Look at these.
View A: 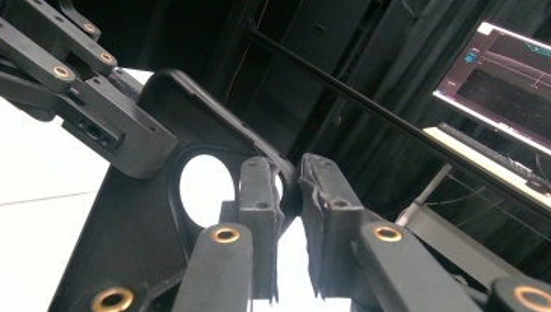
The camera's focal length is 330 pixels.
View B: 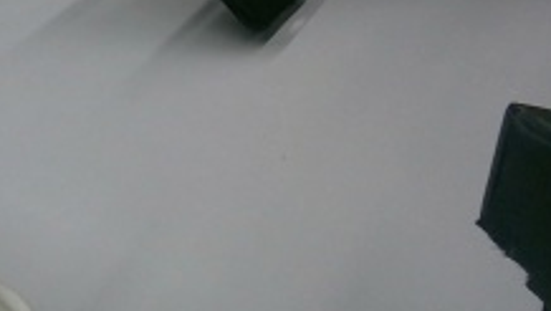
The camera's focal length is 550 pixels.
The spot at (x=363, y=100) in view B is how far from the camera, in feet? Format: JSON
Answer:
{"result_ft": 1.0}
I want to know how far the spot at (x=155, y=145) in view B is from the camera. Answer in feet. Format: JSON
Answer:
{"result_ft": 0.9}
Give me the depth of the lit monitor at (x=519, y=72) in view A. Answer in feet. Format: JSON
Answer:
{"result_ft": 4.5}
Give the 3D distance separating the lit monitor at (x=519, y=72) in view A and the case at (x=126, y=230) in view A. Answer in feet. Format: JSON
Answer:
{"result_ft": 5.4}
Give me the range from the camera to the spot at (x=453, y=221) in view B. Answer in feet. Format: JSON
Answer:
{"result_ft": 0.8}
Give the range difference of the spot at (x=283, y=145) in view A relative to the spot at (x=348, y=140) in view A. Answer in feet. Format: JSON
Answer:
{"result_ft": -1.6}
